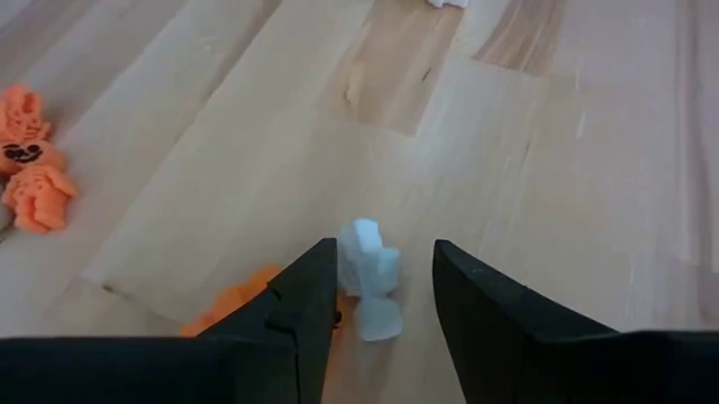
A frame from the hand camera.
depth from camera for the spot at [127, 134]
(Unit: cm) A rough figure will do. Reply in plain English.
The spot at [127, 134] has a depth from the camera of 15 centimetres.
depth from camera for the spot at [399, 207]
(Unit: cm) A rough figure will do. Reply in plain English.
The spot at [399, 207] has a depth from the camera of 13 centimetres.
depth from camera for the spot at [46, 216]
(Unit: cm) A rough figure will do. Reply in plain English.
The spot at [46, 216] has a depth from the camera of 12 centimetres.
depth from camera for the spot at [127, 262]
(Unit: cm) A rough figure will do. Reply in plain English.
The spot at [127, 262] has a depth from the camera of 12 centimetres.
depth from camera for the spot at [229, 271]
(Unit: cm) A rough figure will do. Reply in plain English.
The spot at [229, 271] has a depth from the camera of 12 centimetres.
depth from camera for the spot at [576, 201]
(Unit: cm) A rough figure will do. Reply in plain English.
The spot at [576, 201] has a depth from the camera of 13 centimetres.
